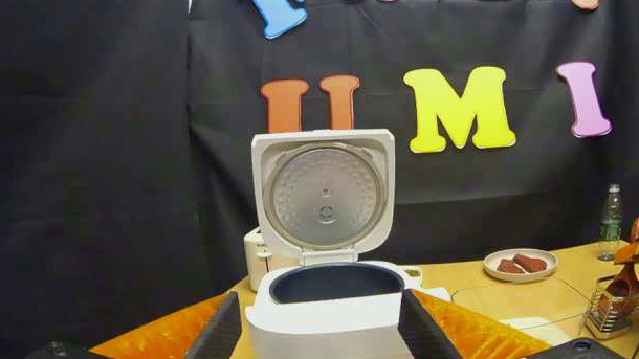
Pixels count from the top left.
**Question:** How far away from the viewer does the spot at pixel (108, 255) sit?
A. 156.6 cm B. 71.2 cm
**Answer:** B.

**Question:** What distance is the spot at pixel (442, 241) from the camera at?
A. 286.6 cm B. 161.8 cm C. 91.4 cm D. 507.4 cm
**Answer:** C.

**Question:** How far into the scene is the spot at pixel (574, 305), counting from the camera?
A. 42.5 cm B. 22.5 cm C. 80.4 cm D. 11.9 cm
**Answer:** A.

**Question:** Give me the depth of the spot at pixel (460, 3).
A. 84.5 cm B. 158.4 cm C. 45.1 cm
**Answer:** A.

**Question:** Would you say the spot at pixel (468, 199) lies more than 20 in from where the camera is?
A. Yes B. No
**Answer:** A.

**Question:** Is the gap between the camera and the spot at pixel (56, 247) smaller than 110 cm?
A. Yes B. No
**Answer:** A.

